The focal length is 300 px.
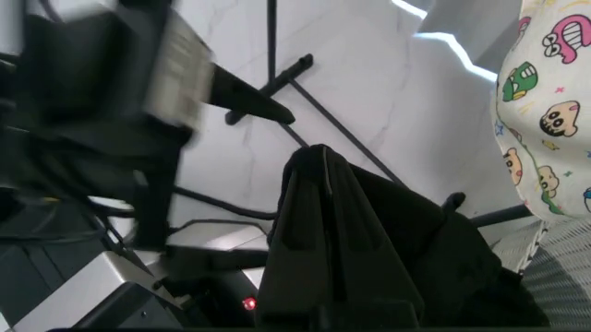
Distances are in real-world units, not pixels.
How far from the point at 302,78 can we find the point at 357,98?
0.695 ft

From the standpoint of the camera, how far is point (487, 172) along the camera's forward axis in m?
1.021

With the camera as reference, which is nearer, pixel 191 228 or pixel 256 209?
pixel 191 228

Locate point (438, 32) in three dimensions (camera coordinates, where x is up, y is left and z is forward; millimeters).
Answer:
(532, -578, 1192)

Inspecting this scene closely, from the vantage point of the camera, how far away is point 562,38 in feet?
1.166

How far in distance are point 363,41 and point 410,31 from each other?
0.203 metres

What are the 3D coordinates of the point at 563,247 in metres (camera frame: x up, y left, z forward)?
(-0.171, -0.566, 0.622)

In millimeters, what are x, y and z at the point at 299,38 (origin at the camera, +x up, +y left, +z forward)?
(489, -26, 1152)

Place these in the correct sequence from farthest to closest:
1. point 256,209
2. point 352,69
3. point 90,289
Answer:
point 352,69 > point 256,209 > point 90,289

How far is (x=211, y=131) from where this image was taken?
998 millimetres

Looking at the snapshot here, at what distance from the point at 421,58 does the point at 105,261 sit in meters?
1.192

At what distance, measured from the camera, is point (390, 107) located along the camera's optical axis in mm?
1081

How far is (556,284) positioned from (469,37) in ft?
3.078

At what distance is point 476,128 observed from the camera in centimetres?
107.2

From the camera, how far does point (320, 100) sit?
3.515ft

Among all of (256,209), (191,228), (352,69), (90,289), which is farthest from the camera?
(352,69)

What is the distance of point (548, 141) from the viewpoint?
0.356m

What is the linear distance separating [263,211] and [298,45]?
644 mm

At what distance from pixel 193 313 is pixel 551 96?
0.573 m

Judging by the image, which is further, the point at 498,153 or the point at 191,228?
the point at 498,153

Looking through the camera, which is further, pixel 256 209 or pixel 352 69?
pixel 352 69

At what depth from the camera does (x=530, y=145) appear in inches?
15.36

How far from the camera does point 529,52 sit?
38.4cm
